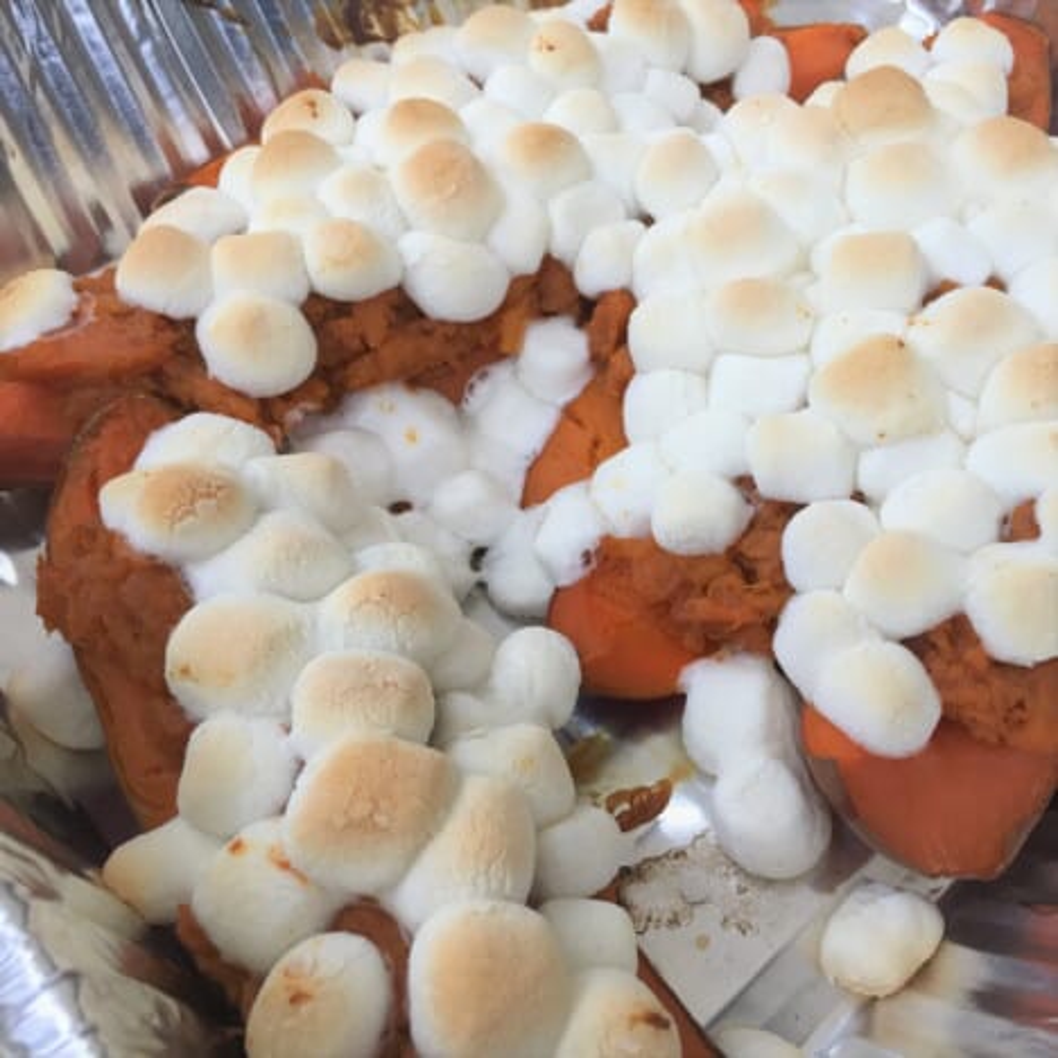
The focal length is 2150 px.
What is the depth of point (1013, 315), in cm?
27.7
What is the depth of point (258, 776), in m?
0.239
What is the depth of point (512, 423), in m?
0.304
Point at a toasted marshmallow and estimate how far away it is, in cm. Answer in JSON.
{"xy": [367, 810], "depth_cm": 22.9}
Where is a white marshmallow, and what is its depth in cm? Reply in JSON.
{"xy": [521, 767], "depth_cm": 24.2}
